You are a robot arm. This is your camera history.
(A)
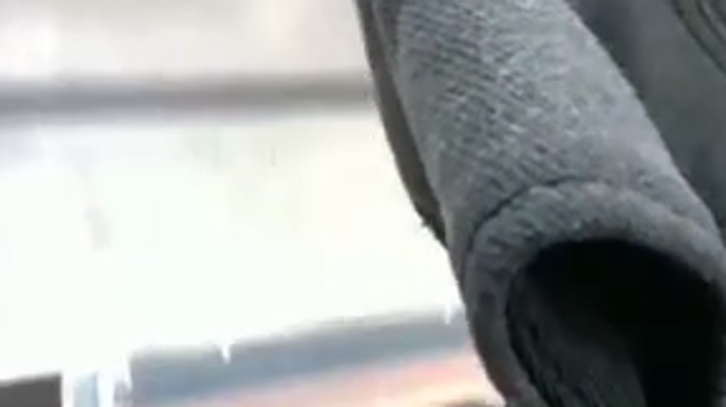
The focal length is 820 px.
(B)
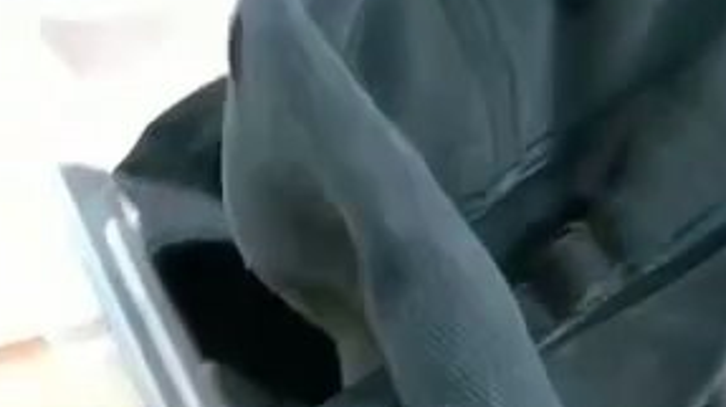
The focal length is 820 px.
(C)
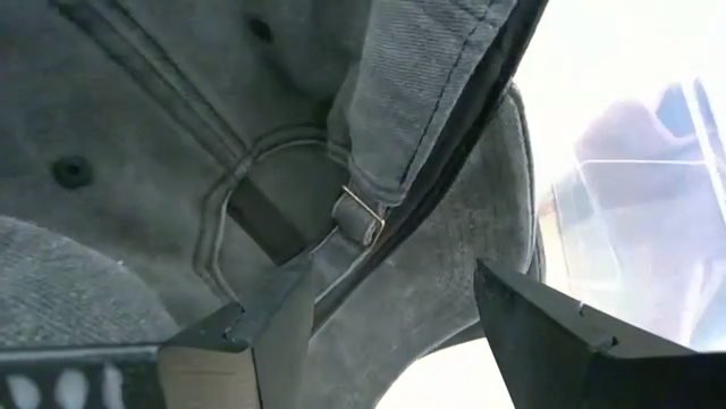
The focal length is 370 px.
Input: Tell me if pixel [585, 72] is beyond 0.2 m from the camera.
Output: yes
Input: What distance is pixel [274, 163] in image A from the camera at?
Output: 1.81 m
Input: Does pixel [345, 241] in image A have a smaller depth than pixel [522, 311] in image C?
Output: no
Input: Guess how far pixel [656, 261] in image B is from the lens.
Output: 0.13 m
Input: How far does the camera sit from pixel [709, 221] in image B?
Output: 0.12 m
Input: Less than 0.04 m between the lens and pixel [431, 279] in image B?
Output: no
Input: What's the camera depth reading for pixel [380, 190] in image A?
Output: 1.82 m
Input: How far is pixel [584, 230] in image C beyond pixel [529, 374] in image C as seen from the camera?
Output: 0.19 m
